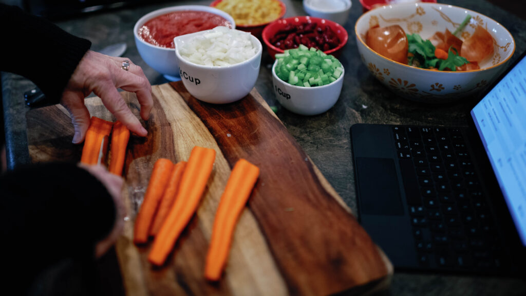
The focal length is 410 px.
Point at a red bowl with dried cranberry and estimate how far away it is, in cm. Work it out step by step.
Location: (305, 35)
Opposite edges: (262, 34), (348, 35)
Span in pixels = √((348 − 262)² + (35 − 34)²) = 86 px
True span ≈ 15.0 cm
Distance from the camera = focal length × true span / span in pixels = 410 × 15.0 / 86 = 71.5 cm
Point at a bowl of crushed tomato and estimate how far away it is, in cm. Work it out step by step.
Location: (170, 28)
Opposite edges: (138, 54), (219, 9)
Span in pixels = √((219 − 138)² + (54 − 9)²) = 93 px
True span ≈ 15.3 cm
Distance from the camera = focal length × true span / span in pixels = 410 × 15.3 / 93 = 67.5 cm
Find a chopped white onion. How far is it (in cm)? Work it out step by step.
Location: (219, 48)
Opposite edges: (179, 51), (252, 44)
Span in pixels = √((252 − 179)² + (51 − 44)²) = 73 px
True span ≈ 10.5 cm
Distance from the camera = focal length × true span / span in pixels = 410 × 10.5 / 73 = 59.0 cm
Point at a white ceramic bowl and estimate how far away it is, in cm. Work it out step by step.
Location: (162, 54)
Opposite edges: (145, 61), (209, 6)
Span in pixels = √((209 − 145)² + (61 − 6)²) = 84 px
True span ≈ 13.5 cm
Distance from the camera = focal length × true span / span in pixels = 410 × 13.5 / 84 = 65.9 cm
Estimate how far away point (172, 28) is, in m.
0.684
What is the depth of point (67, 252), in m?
0.393
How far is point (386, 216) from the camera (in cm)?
48.1
